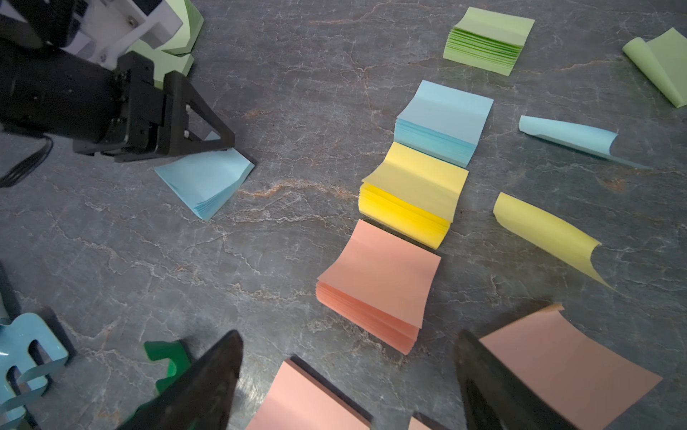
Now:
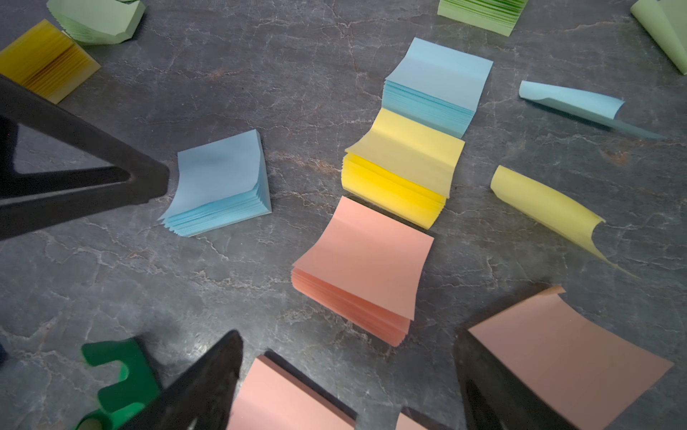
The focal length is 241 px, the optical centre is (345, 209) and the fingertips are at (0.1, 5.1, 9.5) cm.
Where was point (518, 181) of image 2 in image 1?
[518, 206]
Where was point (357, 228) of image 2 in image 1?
[372, 248]
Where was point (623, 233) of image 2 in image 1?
[621, 256]
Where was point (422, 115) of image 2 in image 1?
[430, 148]
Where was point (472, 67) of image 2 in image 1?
[474, 106]
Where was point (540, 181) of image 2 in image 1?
[539, 206]
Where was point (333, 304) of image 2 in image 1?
[352, 315]
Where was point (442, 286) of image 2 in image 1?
[449, 301]
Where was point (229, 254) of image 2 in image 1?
[260, 269]
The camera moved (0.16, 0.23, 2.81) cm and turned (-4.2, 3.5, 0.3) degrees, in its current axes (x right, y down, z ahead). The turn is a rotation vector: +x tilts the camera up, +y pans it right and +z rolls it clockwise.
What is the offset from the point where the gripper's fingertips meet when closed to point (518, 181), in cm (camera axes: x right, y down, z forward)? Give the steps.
Same point in image 1: (518, 206)
Lens distortion: small
Without the rotation = (518, 206) rotated by (4.2, -3.5, -0.3) degrees = (497, 188)
Parallax in x = 497 - 518 = -21 px
Pixels from centre = 497 - 345 = 152 px
Depth = (focal length * move right - pixels from centre * move ahead) / parallax = (241 * 0.16 - 152 * 2.81) / (-21) = (38.56 - 427.12) / (-21) = -388.56 / (-21) = 18.5 cm
Right of the camera: about 13.3 cm
Down from the camera: about -2.0 cm
Offset = (right, down, depth) - fingertips = (13.3, -2.0, 18.5) - (0.1, 5.1, 9.5) = (13.2, -7.1, 9.0) cm
Between the fingers? no
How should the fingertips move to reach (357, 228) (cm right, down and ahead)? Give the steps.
Same point in image 1: (372, 248)
Lens distortion: small
Without the rotation = (372, 248) rotated by (4.2, -3.5, -0.3) degrees = (357, 230)
Parallax in y = 230 - 228 = 2 px, too small to triangulate
Depth: about 18.5 cm
Right of the camera = (x - centre x) * depth / focal length = (357 - 345) * 18.5 / 241 = 0.9 cm
Down from the camera = (y - centre y) * depth / focal length = (228 - 209) * 18.5 / 241 = 1.5 cm
Offset = (right, down, depth) - fingertips = (0.9, 1.5, 18.5) - (0.1, 5.1, 9.5) = (0.8, -3.6, 9.0) cm
Between the fingers? no
